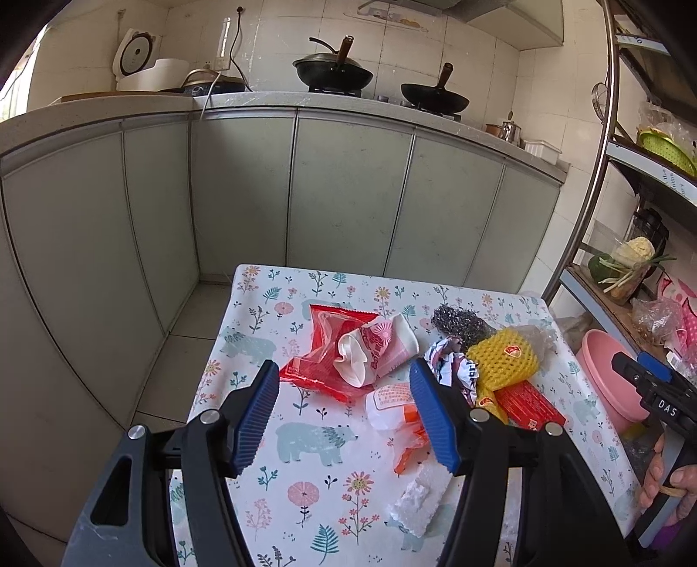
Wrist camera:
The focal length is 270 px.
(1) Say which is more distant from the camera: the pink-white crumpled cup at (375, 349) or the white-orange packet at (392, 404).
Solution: The pink-white crumpled cup.
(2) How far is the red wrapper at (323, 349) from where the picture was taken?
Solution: Around 23.3 cm.
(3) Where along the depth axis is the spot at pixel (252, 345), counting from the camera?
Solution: Around 26.2 cm.
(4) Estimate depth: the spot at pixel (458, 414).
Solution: Around 7.6 cm.
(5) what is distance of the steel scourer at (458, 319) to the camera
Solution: Around 28.5 cm.
